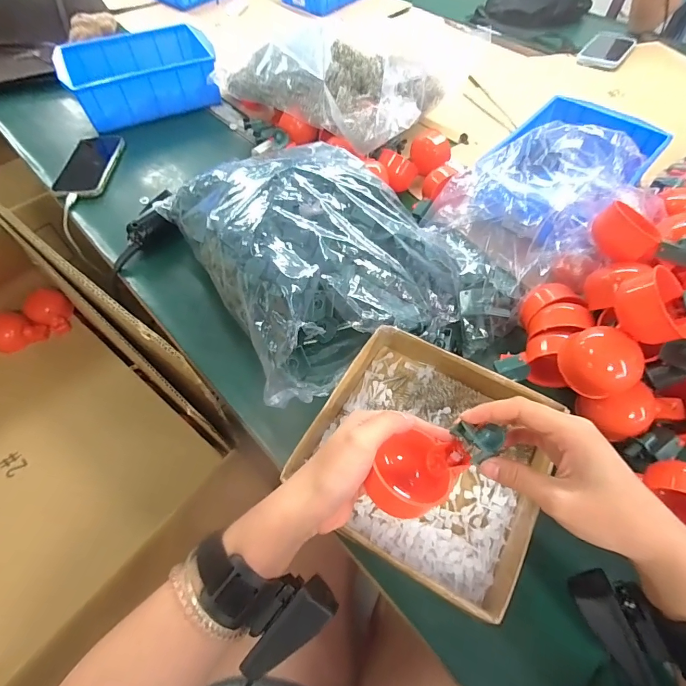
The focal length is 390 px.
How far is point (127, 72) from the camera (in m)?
0.676
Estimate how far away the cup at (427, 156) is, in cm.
59.9
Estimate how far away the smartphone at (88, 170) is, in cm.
63.0
